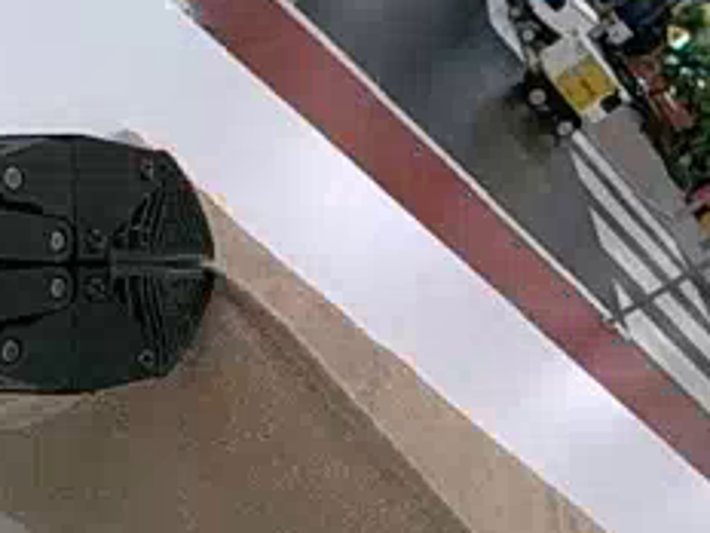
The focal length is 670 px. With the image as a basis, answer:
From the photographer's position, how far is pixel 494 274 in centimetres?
284.9

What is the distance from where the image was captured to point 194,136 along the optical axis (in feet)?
1.449

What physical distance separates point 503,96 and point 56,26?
4919mm

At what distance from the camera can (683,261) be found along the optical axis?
662.6cm

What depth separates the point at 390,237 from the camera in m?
0.550

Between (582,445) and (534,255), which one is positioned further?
(534,255)

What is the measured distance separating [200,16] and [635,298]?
136.82 inches

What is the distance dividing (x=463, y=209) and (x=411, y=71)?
3.537 feet

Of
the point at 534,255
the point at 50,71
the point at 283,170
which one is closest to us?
the point at 50,71

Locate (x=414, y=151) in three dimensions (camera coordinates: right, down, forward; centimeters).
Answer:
(27.8, -52.1, 299.9)

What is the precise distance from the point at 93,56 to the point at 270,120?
13.7 cm

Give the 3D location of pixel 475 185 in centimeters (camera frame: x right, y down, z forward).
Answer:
(62.4, -41.5, 334.7)

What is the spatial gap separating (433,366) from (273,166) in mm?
186

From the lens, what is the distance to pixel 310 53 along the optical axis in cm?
279.2

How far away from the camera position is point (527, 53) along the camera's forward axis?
6.926m

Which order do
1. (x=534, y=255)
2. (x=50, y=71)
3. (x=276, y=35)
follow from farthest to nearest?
(x=534, y=255), (x=276, y=35), (x=50, y=71)

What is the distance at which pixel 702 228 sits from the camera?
8560 mm

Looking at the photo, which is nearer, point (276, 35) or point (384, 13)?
point (276, 35)

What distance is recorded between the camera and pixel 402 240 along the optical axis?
0.562m

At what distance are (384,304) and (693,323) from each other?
18.137ft

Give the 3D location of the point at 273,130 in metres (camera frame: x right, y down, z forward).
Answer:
(-0.060, -0.103, 0.512)

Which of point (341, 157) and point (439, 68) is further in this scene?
point (439, 68)

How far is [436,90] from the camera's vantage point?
3813 millimetres
